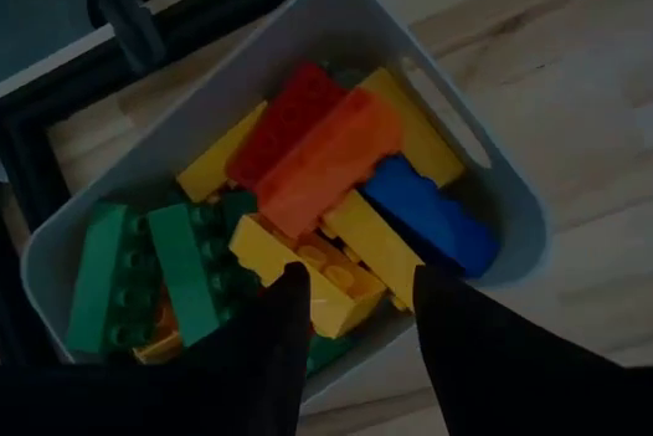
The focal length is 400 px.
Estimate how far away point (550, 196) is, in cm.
21.7
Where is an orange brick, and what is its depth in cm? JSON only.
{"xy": [355, 137], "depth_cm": 15.7}
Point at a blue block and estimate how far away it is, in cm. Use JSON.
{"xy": [452, 241], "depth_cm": 16.8}
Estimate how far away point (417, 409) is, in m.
0.23
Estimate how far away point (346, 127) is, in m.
0.16
